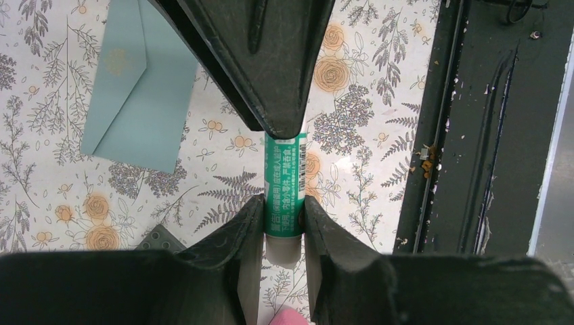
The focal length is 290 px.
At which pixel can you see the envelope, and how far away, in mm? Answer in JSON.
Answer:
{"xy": [138, 87], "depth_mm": 329}

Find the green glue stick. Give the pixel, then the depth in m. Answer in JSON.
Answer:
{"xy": [284, 183], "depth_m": 0.128}

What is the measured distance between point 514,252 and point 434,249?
3.60 inches

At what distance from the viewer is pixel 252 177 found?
1.093 feet

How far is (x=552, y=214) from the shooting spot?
1.089ft

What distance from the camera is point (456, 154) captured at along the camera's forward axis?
1.086 ft

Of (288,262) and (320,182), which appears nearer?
(288,262)

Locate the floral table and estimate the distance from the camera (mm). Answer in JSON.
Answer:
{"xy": [352, 135], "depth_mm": 332}

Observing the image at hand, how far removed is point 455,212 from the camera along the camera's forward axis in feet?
1.095

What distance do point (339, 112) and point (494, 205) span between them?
0.683 ft

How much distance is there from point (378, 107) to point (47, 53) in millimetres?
382

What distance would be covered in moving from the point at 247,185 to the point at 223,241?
9.81 inches

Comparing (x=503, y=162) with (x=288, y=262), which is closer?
(x=288, y=262)

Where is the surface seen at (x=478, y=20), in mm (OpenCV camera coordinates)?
(215, -164, 325)

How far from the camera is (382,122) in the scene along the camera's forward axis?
0.331 meters

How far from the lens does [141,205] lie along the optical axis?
0.334 m

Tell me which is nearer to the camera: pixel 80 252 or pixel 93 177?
pixel 80 252

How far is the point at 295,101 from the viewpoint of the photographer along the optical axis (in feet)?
0.357

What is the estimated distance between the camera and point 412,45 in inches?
12.90

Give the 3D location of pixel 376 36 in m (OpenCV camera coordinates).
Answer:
(0.100, -0.146, 0.327)
